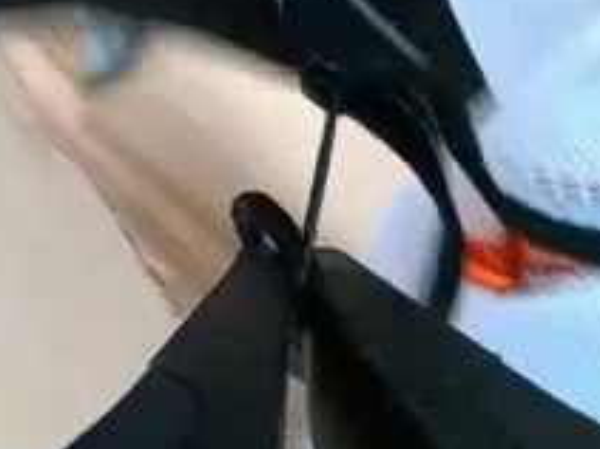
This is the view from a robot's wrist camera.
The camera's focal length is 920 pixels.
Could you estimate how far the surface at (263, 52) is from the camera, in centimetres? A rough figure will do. Maybe 12 cm.
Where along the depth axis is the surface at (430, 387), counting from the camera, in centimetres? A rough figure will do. Around 7 cm.
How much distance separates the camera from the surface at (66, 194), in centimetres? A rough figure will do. Maybe 31 cm.
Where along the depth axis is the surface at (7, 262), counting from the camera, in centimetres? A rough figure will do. Somewhere near 32 cm.
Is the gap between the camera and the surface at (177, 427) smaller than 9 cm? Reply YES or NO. YES
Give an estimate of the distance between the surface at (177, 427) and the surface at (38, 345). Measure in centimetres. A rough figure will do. Roughly 26 cm in a straight line.
